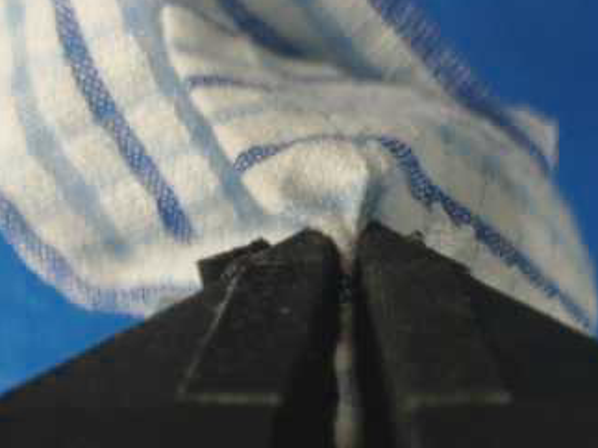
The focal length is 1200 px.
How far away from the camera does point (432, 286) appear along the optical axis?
0.384ft

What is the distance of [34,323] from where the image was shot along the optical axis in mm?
350

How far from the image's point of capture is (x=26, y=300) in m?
0.351

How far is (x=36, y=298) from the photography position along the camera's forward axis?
35.1 centimetres

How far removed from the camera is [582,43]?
348 mm

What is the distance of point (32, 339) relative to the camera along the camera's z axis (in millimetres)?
350
